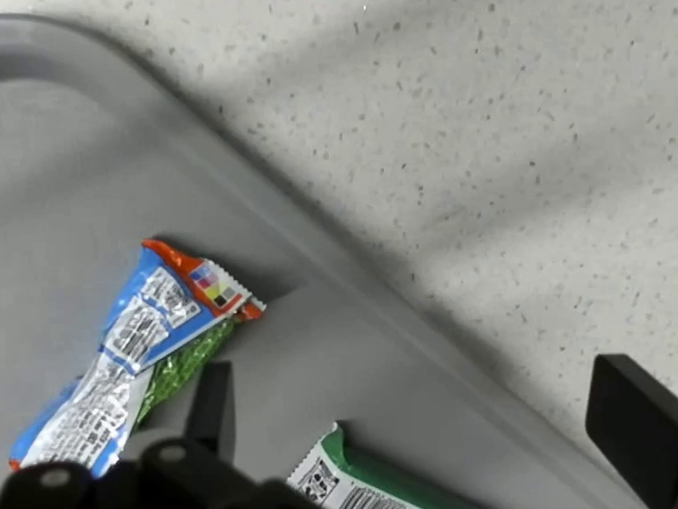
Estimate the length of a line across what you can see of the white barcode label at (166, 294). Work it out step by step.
Real size ≈ 2.2 cm
Opposite edges: (148, 276), (190, 318)
Size in pixels = √((190 - 148)² + (318 - 276)²) = 59 px
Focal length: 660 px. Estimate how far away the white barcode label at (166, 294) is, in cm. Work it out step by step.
Distance from the camera = focal length × real size / size in pixels = 660 × 2.2 / 59 = 24.6 cm
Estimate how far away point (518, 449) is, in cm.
32.2
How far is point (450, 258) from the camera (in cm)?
27.8
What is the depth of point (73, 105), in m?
0.23
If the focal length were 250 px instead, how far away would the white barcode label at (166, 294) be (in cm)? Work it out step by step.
Distance from the camera = focal length × real size / size in pixels = 250 × 2.2 / 59 = 9.3 cm
